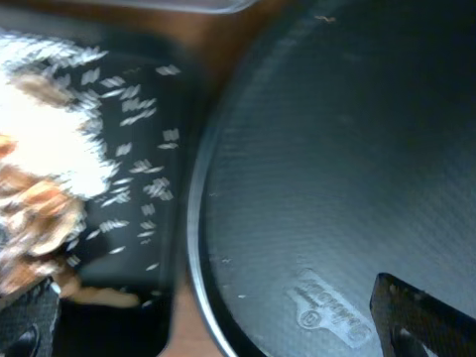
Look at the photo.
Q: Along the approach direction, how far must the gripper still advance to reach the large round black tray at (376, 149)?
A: 0.123 m
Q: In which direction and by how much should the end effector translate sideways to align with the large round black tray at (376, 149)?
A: 0.103 m right
